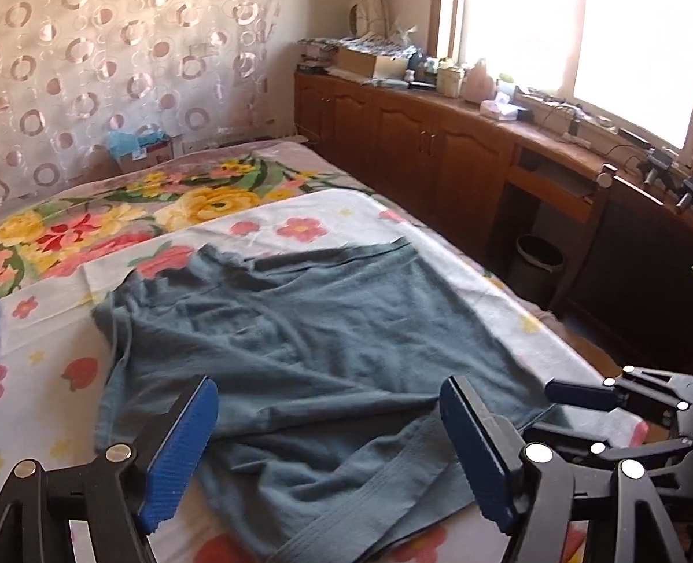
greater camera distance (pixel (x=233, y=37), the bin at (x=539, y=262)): pixel (x=233, y=37)
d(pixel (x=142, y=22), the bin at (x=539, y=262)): 7.2 feet
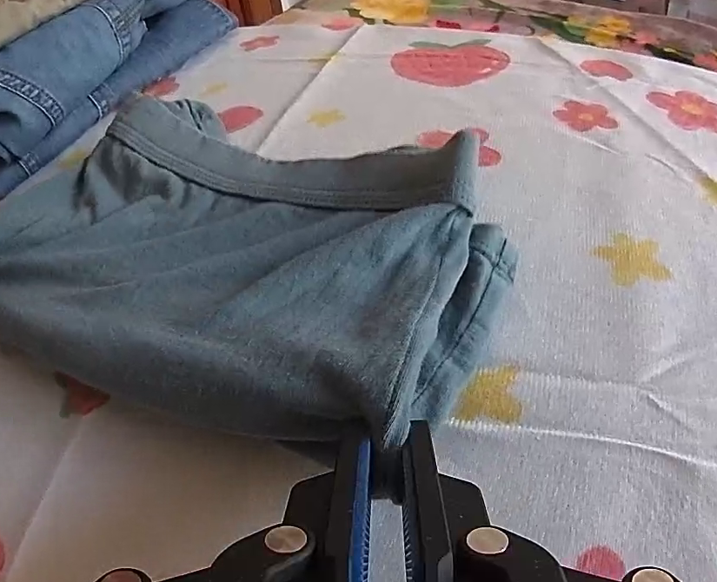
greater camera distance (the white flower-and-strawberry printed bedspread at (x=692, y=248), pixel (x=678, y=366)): the white flower-and-strawberry printed bedspread at (x=692, y=248)
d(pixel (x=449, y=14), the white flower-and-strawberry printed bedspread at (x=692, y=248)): 3.7 feet
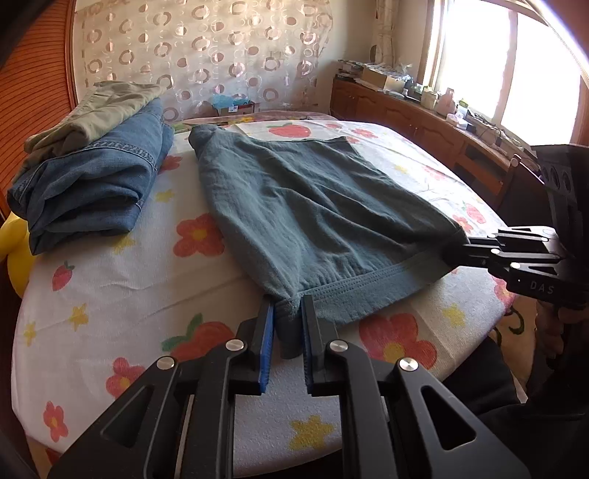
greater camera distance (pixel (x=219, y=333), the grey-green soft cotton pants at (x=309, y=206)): the grey-green soft cotton pants at (x=309, y=206)
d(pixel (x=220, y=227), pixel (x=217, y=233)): 0.1 feet
